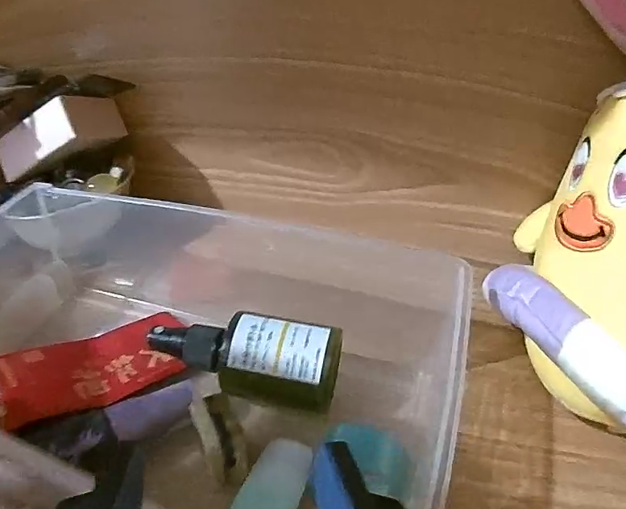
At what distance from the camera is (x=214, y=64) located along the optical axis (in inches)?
12.89

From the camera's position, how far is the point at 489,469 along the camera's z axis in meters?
0.215

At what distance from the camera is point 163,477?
0.201 meters

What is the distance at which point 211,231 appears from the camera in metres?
0.255

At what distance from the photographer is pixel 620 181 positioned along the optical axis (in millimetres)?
193

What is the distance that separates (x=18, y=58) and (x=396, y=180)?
1.053 feet

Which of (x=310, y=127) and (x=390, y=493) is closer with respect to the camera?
(x=390, y=493)

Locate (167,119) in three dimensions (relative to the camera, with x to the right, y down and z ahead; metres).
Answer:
(-0.105, -0.104, 0.356)

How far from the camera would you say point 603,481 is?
0.207m

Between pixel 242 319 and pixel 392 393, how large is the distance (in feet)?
0.296

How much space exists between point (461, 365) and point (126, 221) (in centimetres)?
19.6

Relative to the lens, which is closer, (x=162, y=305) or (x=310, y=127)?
(x=162, y=305)

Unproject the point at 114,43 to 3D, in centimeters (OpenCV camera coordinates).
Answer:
(-13.9, -16.4, 33.0)

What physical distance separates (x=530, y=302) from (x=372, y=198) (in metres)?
0.167

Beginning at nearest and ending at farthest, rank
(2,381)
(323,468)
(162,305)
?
(323,468), (2,381), (162,305)

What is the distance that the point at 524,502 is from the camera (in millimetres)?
199

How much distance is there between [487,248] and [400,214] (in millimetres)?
69

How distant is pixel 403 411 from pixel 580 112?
0.221 metres

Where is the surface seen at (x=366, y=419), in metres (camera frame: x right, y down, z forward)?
(0.028, 0.080, 0.237)

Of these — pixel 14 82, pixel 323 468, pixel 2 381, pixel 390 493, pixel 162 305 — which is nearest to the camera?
pixel 323 468

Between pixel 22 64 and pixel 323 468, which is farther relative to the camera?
pixel 22 64

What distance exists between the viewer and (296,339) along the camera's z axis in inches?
8.55

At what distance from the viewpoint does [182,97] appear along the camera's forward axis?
1.132 ft
